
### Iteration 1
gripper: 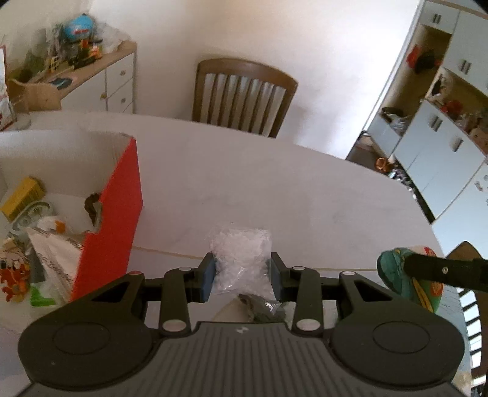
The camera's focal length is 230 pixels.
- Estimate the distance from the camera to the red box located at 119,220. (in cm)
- 19.5 cm
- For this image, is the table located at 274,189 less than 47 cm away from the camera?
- Yes
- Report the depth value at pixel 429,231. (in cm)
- 41.4 cm
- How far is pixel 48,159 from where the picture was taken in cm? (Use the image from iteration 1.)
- 21.5 cm

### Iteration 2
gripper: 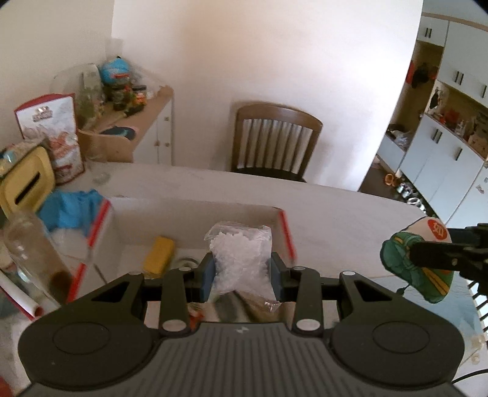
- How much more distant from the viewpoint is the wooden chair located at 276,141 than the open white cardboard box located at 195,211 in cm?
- 82.0 cm
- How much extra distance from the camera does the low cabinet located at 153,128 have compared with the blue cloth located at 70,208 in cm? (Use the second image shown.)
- 39.7 cm

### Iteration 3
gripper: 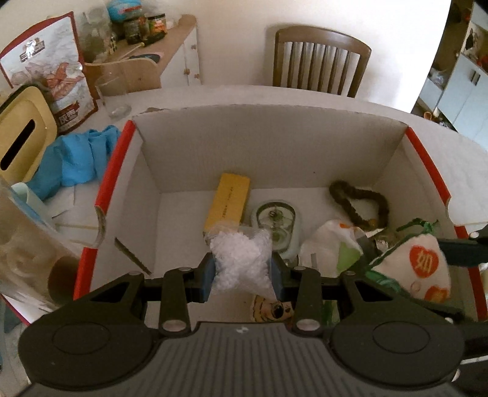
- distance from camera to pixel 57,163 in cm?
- 23.9 cm
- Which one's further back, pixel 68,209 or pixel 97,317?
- Pixel 68,209
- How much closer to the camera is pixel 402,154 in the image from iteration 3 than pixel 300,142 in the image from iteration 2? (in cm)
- 96.4 cm
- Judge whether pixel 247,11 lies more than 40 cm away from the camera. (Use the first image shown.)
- Yes
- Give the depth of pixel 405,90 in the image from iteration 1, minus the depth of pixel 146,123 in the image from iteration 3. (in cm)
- 190.7 cm
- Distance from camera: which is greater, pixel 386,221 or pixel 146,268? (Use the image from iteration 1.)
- Pixel 386,221
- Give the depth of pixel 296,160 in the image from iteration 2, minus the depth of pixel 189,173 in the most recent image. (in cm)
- 99.6 cm
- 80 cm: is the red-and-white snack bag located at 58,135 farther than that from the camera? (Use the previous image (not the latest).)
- No
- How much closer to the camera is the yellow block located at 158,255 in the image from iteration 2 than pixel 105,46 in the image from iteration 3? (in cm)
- 11.6 cm
